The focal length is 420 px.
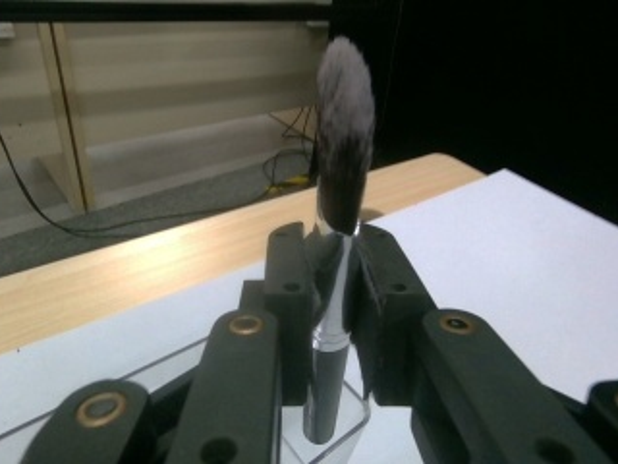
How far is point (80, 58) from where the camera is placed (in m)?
1.150

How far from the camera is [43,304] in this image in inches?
12.27

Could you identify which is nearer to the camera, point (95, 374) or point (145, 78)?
point (95, 374)

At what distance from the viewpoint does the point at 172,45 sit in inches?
51.62

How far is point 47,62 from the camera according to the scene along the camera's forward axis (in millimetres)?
1087

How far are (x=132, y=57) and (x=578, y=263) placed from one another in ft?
4.193

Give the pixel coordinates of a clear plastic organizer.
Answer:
[168, 366]

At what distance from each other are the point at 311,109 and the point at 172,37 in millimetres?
795

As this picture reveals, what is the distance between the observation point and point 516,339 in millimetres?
339

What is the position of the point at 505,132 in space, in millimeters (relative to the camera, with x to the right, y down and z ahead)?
(514, -262, 1124)

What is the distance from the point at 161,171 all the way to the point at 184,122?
274 mm

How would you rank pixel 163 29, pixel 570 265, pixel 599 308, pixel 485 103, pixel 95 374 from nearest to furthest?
1. pixel 95 374
2. pixel 599 308
3. pixel 570 265
4. pixel 485 103
5. pixel 163 29

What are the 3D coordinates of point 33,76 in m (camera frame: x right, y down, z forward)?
(-0.740, -0.418, 1.082)

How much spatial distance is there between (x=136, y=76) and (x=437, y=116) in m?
0.942

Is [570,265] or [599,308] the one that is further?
[570,265]

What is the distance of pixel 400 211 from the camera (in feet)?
1.531

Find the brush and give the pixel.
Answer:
(342,126)

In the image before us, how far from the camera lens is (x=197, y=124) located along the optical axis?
60.68 inches

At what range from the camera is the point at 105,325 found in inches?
11.03
